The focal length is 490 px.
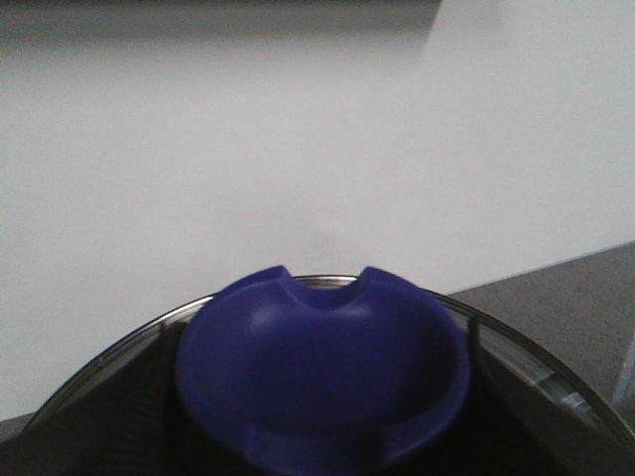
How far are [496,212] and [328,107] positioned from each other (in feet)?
0.757

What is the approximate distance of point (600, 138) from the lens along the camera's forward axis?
52.9cm

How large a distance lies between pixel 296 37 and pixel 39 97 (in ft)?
0.560

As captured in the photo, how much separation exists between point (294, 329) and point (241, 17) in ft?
0.909

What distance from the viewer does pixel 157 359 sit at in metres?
0.089

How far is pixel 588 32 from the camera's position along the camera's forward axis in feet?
1.516

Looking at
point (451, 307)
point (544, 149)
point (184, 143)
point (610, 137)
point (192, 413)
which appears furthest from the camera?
point (610, 137)

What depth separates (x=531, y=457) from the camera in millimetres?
69

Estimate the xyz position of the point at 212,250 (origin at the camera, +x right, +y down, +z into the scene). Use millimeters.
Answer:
(-83, 25, 387)

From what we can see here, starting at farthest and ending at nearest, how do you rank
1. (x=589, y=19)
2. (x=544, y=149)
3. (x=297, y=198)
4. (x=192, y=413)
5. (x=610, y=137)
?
(x=610, y=137), (x=544, y=149), (x=589, y=19), (x=297, y=198), (x=192, y=413)

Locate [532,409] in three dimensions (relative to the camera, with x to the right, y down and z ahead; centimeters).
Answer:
(3.3, 2.9, 7.6)

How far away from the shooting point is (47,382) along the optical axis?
14.60 inches

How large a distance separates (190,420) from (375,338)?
40mm

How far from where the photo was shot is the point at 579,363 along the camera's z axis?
1.413 ft

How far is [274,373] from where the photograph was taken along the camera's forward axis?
0.326 ft

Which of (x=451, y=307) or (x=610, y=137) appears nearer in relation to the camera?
(x=451, y=307)

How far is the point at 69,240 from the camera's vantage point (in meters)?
0.336

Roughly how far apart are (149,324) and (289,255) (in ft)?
0.755

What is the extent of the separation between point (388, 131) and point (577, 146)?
23.8cm

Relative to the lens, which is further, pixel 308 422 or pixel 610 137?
pixel 610 137

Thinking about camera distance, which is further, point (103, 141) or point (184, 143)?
point (184, 143)

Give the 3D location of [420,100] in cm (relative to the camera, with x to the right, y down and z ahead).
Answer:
(8.6, -10.0, 41.5)

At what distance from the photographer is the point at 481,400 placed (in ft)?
0.277
